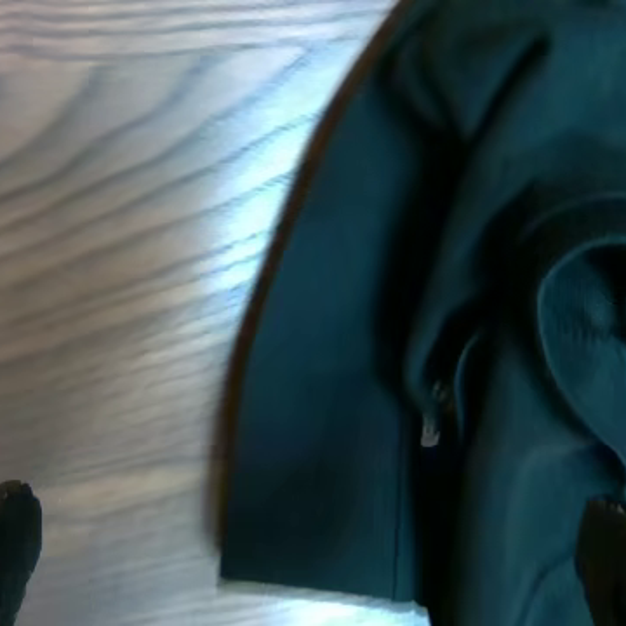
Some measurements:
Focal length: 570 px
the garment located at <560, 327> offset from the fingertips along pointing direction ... 8.3 cm
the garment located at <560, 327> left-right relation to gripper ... Right
